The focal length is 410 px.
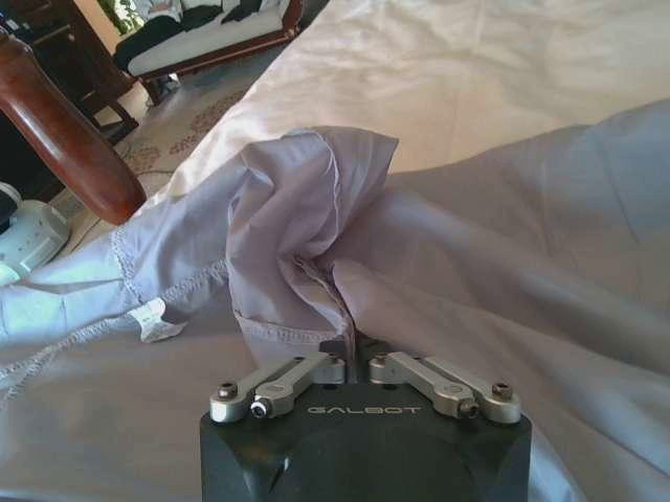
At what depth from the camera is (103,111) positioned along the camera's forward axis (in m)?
3.821

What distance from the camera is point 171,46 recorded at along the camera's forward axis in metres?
3.178

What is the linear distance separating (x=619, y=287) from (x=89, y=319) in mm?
342

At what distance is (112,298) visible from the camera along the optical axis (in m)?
0.292

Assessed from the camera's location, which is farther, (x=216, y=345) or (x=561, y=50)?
(x=561, y=50)

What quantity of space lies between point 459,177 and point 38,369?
1.084ft

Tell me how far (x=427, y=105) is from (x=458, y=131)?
69 mm

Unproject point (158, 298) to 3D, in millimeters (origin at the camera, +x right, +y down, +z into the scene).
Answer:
(-119, 31, 282)

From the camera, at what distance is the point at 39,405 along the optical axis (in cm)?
24.4

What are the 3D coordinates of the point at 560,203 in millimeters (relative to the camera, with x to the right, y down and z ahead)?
(145, -32, 257)

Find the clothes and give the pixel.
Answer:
(305, 208)

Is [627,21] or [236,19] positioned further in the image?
[236,19]

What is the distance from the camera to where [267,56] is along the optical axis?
3.390m

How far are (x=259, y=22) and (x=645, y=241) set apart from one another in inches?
119.72

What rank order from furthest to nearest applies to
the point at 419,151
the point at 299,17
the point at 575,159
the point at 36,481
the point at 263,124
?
the point at 299,17 → the point at 263,124 → the point at 419,151 → the point at 575,159 → the point at 36,481

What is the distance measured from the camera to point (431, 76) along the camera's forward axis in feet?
1.615

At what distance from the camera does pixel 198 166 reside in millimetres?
575

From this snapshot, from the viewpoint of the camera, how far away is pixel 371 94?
0.521 metres
